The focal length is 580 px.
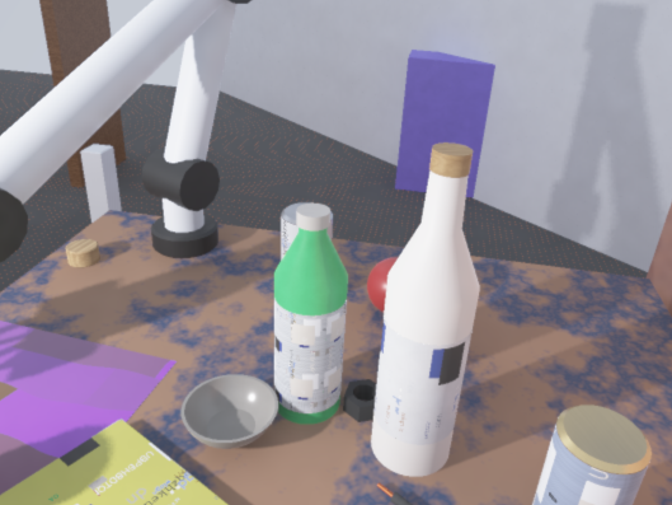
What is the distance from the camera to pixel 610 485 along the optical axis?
1.333ft

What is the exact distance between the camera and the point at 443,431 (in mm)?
520

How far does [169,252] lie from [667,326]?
70.1cm

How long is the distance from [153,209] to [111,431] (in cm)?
239.5

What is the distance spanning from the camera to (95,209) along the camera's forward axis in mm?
2093

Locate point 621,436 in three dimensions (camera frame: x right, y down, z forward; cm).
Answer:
(21.0, 13.5, 42.5)

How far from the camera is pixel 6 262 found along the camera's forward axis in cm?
232.6

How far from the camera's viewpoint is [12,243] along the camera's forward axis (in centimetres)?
55.2

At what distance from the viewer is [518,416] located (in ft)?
2.000

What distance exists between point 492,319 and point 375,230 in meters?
1.976

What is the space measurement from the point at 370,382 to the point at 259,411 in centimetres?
11.8

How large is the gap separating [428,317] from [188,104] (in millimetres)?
514

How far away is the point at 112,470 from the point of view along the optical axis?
517mm

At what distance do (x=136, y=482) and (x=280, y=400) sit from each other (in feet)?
0.490

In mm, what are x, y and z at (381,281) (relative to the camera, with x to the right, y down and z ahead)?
(58, 36, 726)

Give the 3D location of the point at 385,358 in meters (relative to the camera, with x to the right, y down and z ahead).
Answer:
(0.043, 0.091, 0.501)

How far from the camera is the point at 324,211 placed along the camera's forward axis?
510 mm

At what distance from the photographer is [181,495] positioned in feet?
1.631
